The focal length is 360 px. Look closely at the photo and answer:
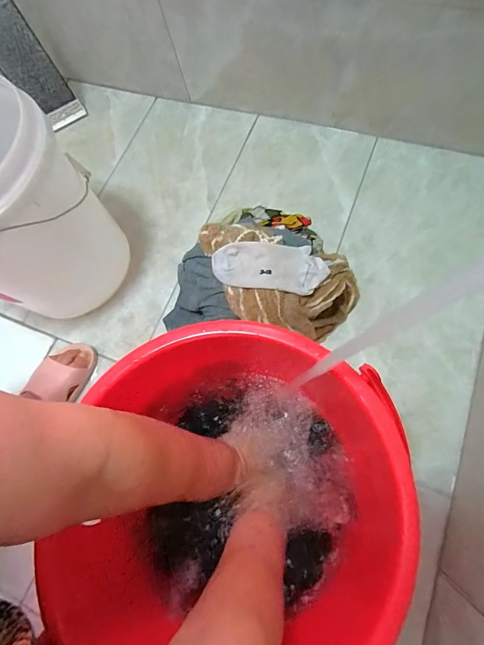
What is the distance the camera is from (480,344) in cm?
65.9

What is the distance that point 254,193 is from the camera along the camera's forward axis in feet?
2.751

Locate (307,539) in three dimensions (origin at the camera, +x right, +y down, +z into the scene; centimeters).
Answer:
(8.3, 27.2, 45.9)

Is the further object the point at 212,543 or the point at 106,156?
the point at 106,156

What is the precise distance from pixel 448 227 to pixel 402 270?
0.456ft

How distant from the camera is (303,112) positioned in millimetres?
863

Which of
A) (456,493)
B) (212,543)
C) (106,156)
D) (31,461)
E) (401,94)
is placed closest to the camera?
(31,461)

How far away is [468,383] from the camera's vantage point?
25.00 inches

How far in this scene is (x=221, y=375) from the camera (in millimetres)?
503

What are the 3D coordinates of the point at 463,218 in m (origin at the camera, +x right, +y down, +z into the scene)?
(0.474, -0.222, 0.743)

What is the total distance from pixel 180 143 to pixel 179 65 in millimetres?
186

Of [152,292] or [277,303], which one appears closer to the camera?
[277,303]

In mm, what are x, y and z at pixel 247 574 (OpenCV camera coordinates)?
(6, 222, 327)

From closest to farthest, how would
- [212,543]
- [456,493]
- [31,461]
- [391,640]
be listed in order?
[31,461], [391,640], [212,543], [456,493]

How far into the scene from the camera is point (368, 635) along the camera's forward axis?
0.941 ft

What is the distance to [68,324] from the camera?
0.789 meters

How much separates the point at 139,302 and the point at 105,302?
8.7 centimetres

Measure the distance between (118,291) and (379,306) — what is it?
1.847ft

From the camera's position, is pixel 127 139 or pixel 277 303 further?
pixel 127 139

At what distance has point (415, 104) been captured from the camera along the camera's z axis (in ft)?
2.391

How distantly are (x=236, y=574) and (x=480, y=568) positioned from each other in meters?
0.349

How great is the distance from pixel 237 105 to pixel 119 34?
12.81 inches

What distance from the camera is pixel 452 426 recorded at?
614 millimetres
